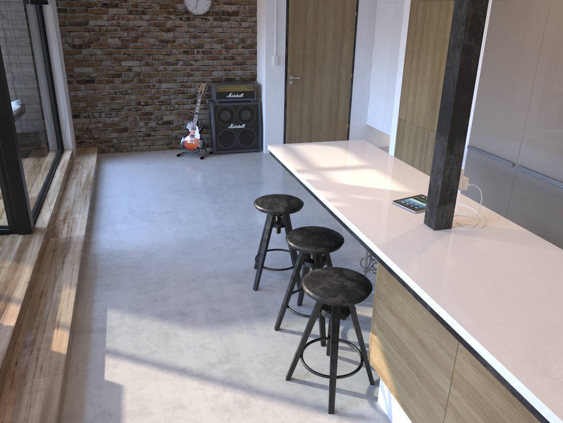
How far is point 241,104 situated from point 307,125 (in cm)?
98

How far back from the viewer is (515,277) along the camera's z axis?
2.03 metres

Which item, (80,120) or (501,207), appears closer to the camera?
(501,207)

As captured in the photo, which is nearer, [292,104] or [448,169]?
[448,169]

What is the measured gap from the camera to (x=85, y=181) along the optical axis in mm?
5505

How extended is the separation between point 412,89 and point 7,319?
13.5ft

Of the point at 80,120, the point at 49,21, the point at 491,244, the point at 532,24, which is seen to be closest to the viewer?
the point at 491,244

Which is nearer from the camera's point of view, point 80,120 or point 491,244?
point 491,244

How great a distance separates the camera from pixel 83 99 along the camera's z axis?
6608mm

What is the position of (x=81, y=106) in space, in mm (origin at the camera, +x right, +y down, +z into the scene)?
(-2634, -1379, 6630)

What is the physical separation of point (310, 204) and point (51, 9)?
3.71m

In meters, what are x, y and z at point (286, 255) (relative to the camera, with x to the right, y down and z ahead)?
(0.04, 0.37, 4.17)

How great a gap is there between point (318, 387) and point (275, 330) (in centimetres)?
56

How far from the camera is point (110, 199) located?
5.30 m

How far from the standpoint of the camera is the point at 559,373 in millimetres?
1484

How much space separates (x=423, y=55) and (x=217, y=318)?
326 cm

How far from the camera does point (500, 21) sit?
384 cm

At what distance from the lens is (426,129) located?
4941 mm

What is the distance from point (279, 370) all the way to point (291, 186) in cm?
321

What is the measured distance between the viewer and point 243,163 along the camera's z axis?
665 cm

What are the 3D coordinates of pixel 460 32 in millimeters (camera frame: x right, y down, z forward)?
(759, -758, 2130)

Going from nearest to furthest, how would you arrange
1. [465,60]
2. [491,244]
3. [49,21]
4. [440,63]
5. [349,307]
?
[465,60], [491,244], [349,307], [440,63], [49,21]

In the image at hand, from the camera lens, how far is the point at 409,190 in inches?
118
